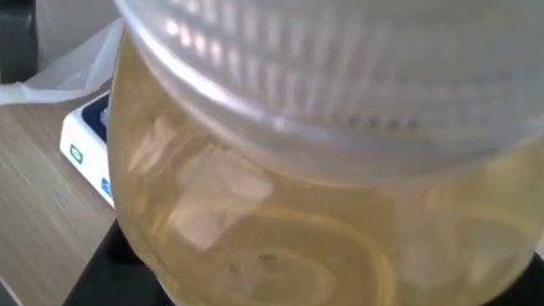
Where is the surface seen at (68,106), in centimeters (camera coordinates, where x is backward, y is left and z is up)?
(-39.8, 20.6, 4.7)

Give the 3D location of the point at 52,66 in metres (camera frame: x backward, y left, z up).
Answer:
(-0.380, 0.212, 0.084)

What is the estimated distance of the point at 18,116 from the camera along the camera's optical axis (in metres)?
0.385

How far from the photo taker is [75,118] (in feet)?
1.100

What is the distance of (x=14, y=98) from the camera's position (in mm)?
342

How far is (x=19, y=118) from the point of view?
38.4 cm

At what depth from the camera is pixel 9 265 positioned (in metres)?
0.306

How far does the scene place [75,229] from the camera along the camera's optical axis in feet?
1.130

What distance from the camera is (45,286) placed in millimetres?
308

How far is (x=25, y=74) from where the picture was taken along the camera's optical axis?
363 millimetres

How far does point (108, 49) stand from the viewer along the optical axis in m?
0.398
